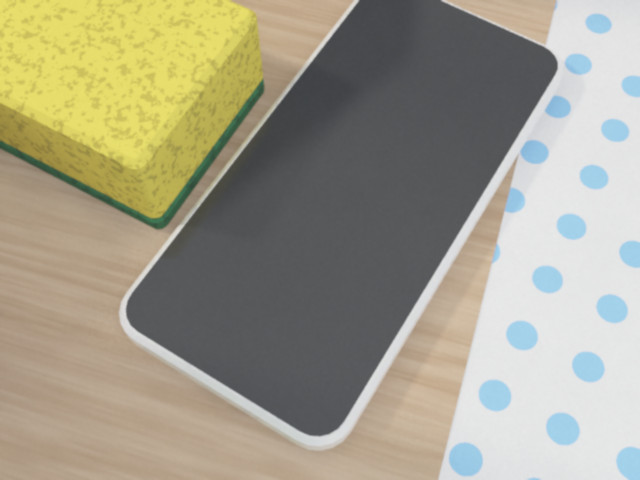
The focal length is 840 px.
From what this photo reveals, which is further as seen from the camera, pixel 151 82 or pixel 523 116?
pixel 523 116

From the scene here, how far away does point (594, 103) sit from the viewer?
0.27 meters

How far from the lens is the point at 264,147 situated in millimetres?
253

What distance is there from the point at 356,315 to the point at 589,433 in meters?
0.07

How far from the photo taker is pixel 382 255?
236 millimetres

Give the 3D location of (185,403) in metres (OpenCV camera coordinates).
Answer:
(-0.036, 0.044, 0.226)

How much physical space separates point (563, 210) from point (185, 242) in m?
0.11

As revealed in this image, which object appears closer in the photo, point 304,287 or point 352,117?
point 304,287

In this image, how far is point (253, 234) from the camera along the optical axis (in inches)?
9.44

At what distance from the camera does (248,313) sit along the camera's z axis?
0.751 feet

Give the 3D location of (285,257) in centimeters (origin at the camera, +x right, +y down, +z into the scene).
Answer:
(-1.0, 0.5, 23.6)

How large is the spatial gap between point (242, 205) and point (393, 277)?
4.9cm

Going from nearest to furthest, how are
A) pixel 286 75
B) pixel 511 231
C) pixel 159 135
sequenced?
1. pixel 159 135
2. pixel 511 231
3. pixel 286 75

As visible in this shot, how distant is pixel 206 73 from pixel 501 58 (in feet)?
0.32

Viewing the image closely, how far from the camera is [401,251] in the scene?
0.777ft

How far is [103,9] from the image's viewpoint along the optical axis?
0.24 meters

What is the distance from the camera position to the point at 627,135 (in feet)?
0.87
